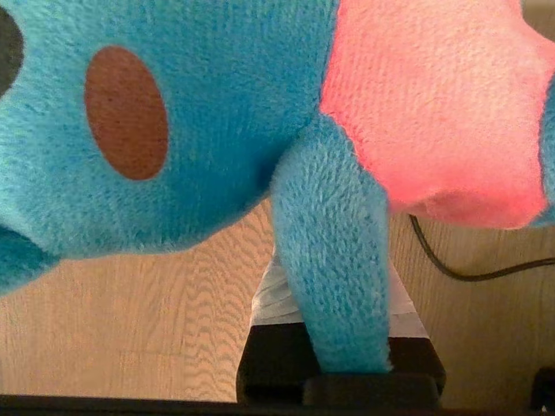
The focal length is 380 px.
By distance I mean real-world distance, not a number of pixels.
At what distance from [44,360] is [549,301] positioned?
2.595 ft

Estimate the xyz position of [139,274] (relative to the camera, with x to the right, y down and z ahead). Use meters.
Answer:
(-0.214, 0.103, 0.584)

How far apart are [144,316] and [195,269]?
0.114 meters

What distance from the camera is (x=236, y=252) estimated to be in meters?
0.566

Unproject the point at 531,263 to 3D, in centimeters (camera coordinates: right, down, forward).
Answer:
(36.5, 8.0, 52.3)

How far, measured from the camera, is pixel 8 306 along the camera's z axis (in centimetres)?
61.3

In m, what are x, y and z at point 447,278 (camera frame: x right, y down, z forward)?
(0.249, 0.104, 0.538)

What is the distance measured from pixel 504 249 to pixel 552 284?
85mm

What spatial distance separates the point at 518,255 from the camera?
0.526 meters

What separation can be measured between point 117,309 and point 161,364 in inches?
4.44

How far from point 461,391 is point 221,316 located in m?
0.379

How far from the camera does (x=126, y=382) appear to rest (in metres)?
0.603

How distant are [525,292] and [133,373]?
2.013ft

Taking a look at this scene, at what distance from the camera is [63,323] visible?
605mm

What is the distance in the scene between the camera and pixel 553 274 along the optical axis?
0.523 metres

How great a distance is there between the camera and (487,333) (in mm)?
537

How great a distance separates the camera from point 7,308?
614 mm

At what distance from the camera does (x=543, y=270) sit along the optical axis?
52.4 cm
